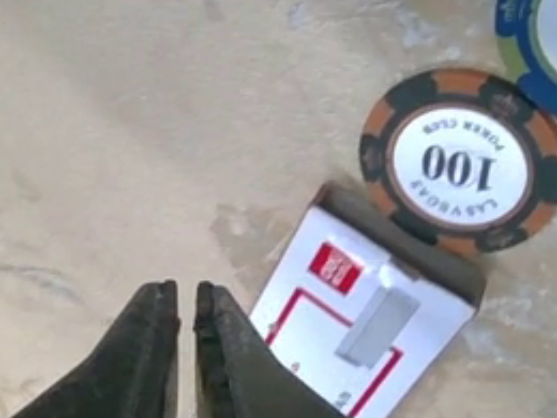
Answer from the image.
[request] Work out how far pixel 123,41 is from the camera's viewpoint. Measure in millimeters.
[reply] Somewhere near 204 mm.
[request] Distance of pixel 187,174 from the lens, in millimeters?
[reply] 217 mm.
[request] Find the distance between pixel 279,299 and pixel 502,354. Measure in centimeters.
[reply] Close to 5.0 cm.
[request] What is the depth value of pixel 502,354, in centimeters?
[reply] The camera is 21.0 cm from pixel 502,354.
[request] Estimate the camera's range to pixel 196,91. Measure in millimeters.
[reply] 203 mm or so.
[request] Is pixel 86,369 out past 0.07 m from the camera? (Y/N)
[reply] Y.
